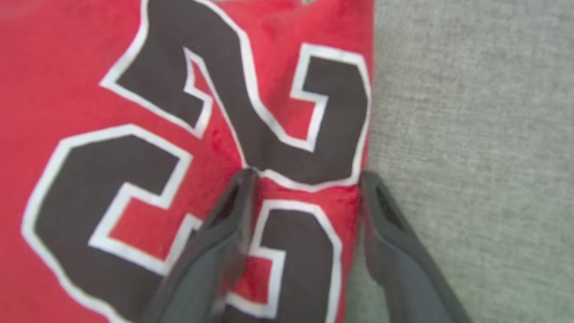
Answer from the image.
Query: Distance from pixel (396, 182) to pixel (454, 75)? Report lengths in cm. Return JSON.
Result: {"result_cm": 3.8}
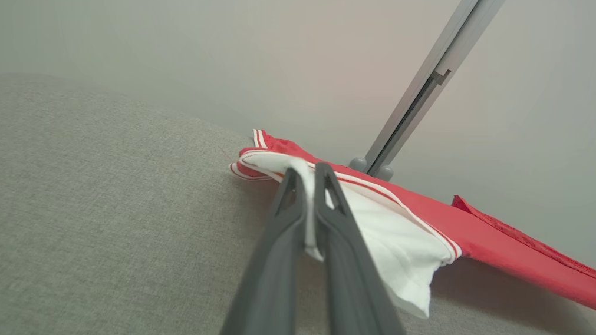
Query: Distance from pixel (301, 43) to pixel (178, 320)? Report lengths in cm. Return JSON.
Result: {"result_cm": 51.8}
